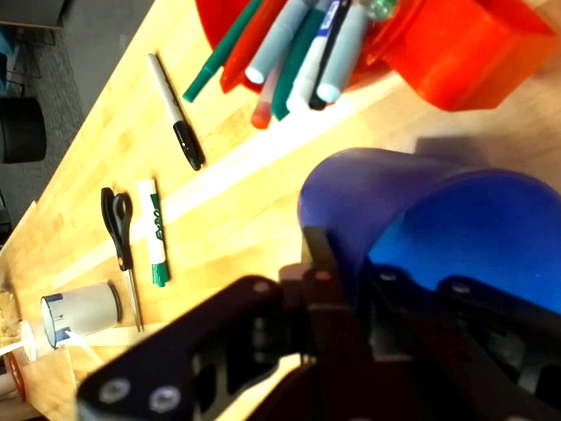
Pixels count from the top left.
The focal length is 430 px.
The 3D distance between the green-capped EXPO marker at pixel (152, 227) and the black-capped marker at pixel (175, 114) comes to 132 mm.
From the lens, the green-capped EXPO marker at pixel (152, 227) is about 458 mm away.
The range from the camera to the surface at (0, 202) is 5197 mm.
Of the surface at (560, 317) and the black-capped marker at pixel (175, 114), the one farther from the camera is the black-capped marker at pixel (175, 114).
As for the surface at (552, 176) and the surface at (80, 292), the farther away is the surface at (80, 292).
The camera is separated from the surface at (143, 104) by 459 mm.
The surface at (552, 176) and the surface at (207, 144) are 265 mm apart.
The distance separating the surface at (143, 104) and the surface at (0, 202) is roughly 5818 mm.
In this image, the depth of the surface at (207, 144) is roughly 376 mm.
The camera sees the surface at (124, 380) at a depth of 83 mm.
